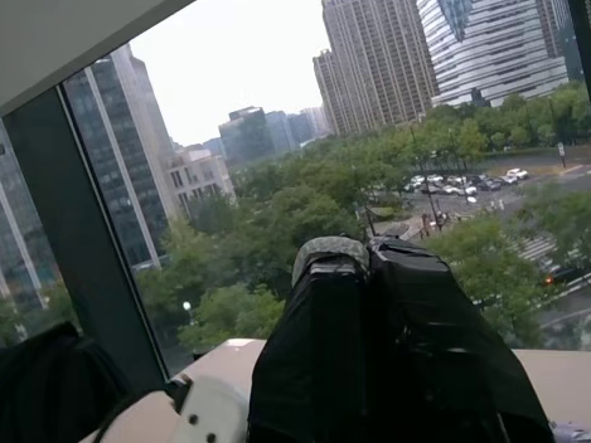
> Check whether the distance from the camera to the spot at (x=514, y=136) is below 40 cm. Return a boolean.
False
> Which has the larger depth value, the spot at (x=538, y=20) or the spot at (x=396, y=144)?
The spot at (x=396, y=144)
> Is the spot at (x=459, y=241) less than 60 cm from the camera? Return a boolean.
False
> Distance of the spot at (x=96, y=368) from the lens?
Roughly 89.0 cm
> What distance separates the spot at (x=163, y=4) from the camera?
Roughly 95.4 cm
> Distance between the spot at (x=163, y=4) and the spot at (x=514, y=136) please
Roughly 70.7 cm
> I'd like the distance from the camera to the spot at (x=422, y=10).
Roughly 86.9 cm
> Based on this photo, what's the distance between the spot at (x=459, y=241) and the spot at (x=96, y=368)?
Roughly 72.7 cm
